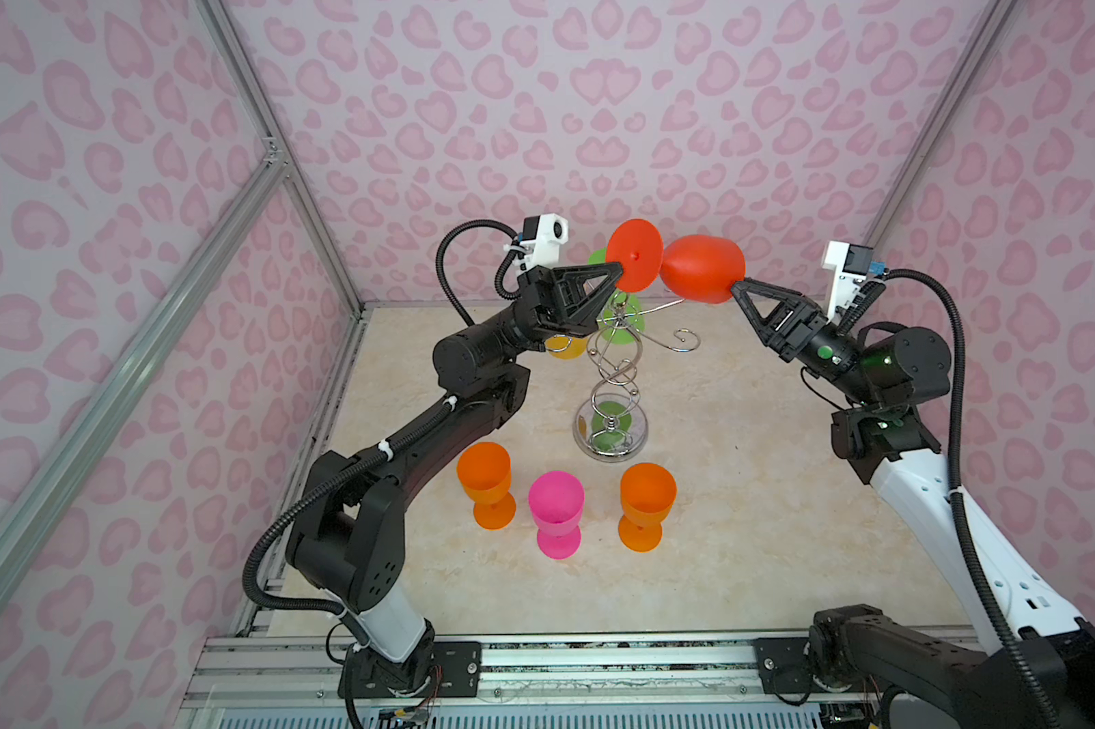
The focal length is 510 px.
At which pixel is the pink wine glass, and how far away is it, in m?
(558, 515), 0.730 m
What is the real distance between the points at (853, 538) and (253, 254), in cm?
115.2
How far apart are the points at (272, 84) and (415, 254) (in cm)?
39.6
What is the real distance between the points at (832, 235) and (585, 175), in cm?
57.2
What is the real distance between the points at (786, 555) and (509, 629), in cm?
46.9
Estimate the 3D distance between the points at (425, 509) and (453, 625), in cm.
19.9
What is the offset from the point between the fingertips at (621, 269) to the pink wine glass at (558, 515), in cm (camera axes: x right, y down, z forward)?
-7.3, 32.3, 19.0
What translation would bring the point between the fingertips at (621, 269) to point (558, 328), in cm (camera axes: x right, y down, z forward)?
-6.8, 6.1, 3.4
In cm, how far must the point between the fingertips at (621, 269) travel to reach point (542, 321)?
10.1
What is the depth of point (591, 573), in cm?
84.0
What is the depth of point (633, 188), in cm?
103.5
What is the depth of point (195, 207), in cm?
76.7
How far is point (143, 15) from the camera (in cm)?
66.7
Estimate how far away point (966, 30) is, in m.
0.82
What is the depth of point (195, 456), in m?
0.77
